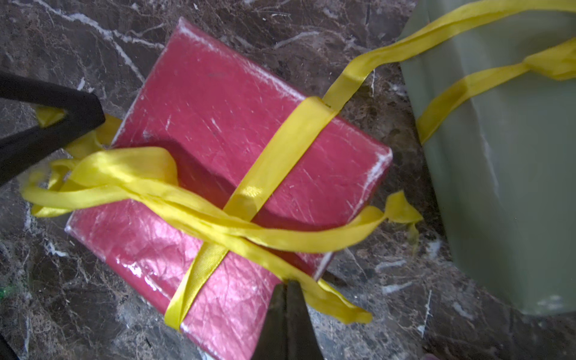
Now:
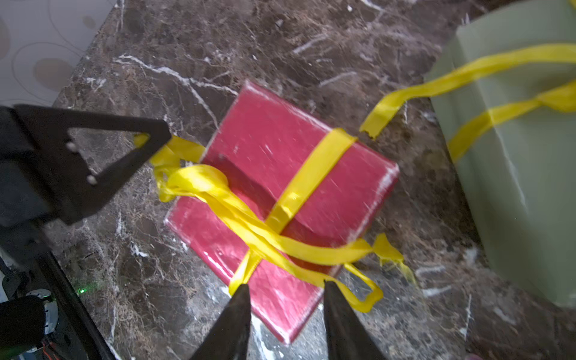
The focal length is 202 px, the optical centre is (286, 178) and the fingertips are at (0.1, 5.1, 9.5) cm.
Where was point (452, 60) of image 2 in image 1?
[427, 11]
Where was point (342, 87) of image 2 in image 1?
[302, 50]
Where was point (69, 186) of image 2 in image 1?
out of view
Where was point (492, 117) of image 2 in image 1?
[469, 86]
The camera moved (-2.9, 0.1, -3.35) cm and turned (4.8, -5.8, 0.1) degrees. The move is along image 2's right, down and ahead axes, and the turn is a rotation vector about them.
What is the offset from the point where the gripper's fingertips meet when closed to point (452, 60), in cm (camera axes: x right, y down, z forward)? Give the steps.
Same point in image 1: (427, 11)
Lens distortion: small
Corrected for the turn = (427, 11) rotated by (-4.8, 5.8, -0.1) degrees = (449, 26)
Parallax in y = 26 - 60 = -34 px
Pixels from centre = 26 - 178 = -152 px
Depth = (focal length × move down - pixels from centre × move ahead) / parallax = (202 × 0.1 - (-152) × (-3.35)) / (-34) = (20.2 - 509.2) / (-34) = -489 / (-34) = 14.4 cm
Right of the camera ≈ 11.9 cm
Down from the camera ≈ -7.9 cm
Offset = (right, down, depth) - fingertips = (11.9, -7.9, 14.4) - (0.1, 5.1, 9.5) = (11.8, -13.0, 4.9) cm
Would closing now pinch that exact spot? no
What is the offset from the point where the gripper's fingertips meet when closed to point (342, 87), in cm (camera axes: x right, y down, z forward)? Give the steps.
Same point in image 1: (302, 50)
Lens distortion: small
Corrected for the turn = (302, 50) rotated by (-4.8, 5.8, -0.1) degrees = (321, 71)
Parallax in x = 321 - 342 = -21 px
Pixels from centre = 321 - 286 = 35 px
Depth = (focal length × move right - pixels from centre × move ahead) / parallax = (202 × (-2.9) - 35 × (-3.35)) / (-21) = (-585.8 - (-117.25)) / (-21) = -468.55 / (-21) = 22.3 cm
Right of the camera ≈ 6.2 cm
Down from the camera ≈ -9.3 cm
Offset = (right, down, depth) - fingertips = (6.2, -9.3, 22.3) - (0.1, 5.1, 9.5) = (6.1, -14.4, 12.8) cm
Would closing now pinch that exact spot? no
